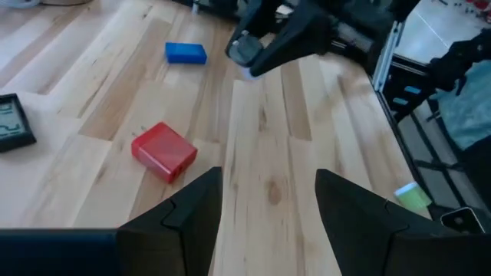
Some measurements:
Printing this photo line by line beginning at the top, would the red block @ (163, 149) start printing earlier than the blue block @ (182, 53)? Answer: no
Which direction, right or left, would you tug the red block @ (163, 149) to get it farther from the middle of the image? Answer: left
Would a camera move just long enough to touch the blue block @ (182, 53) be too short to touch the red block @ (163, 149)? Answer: no
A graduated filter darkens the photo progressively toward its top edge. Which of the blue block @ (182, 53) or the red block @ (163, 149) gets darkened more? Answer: the blue block
